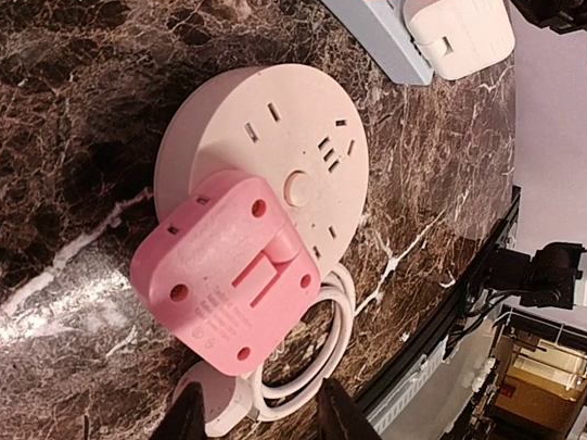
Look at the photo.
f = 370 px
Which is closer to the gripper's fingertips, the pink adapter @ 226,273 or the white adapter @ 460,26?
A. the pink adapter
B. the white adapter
A.
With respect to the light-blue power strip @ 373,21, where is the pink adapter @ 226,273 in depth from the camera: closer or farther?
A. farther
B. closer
B.
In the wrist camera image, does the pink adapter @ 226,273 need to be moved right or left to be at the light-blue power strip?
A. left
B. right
B.
